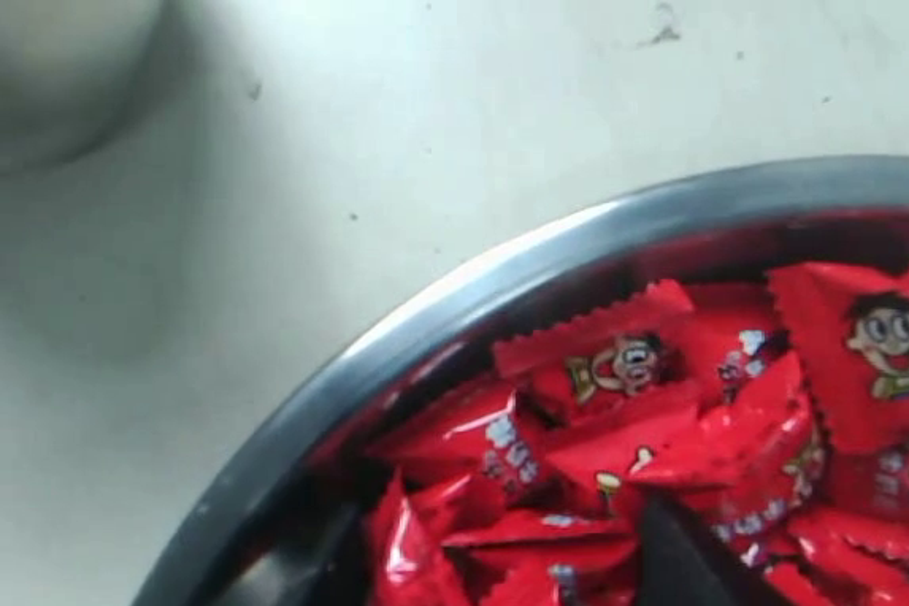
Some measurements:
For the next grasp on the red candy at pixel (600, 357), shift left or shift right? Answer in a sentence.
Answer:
Compared with the jaws, the red candy at pixel (600, 357) is off to the right.
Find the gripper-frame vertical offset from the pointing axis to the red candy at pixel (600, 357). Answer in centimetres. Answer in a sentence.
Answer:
The TCP, moving up or down in gripper coordinates to center on the red candy at pixel (600, 357), needs to go 2.9 cm up.
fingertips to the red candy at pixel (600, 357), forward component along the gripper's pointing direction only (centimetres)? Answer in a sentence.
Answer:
To be level with the red candy at pixel (600, 357), the gripper must still advance 0.8 cm.
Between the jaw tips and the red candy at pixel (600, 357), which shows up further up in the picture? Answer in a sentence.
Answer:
The red candy at pixel (600, 357) is further up in the picture.
